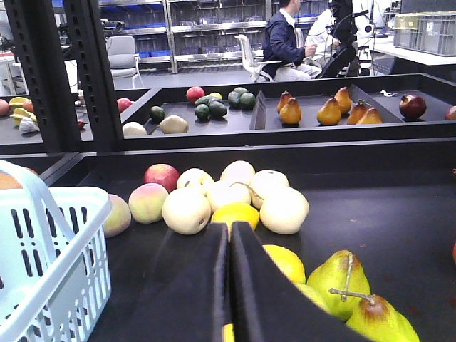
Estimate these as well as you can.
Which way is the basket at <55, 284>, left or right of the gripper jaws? Left
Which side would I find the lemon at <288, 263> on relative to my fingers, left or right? Right
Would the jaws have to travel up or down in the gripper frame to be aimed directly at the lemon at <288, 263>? Down
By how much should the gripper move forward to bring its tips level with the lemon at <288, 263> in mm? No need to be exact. Around 274 mm
